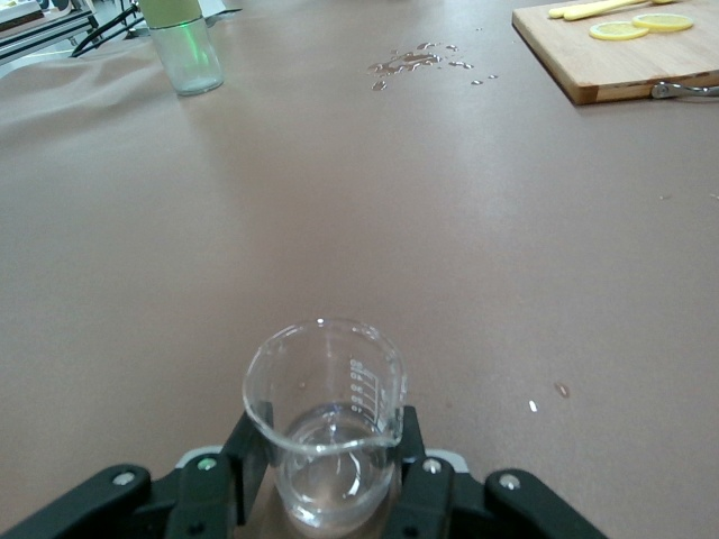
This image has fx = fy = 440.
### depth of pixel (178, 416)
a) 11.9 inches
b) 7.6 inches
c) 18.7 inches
b)

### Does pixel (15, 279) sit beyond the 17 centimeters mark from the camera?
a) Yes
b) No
a)

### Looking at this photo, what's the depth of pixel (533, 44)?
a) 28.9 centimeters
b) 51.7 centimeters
b)

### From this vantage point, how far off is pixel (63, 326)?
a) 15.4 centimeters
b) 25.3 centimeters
b)

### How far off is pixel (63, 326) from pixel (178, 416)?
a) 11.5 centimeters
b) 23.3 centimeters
a)

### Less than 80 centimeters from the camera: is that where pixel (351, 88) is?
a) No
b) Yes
b)

